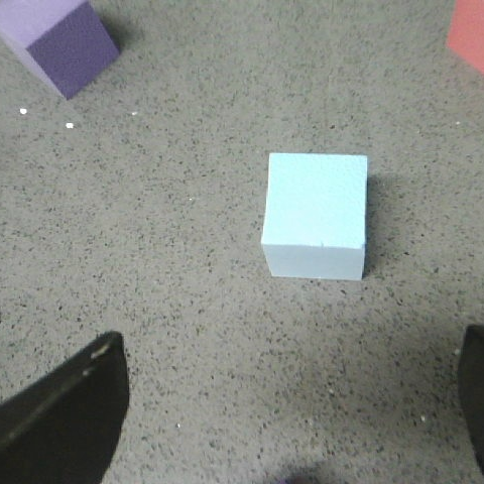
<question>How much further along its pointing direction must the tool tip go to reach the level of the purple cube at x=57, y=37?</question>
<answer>29.8 centimetres</answer>
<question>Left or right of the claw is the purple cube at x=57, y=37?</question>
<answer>left</answer>
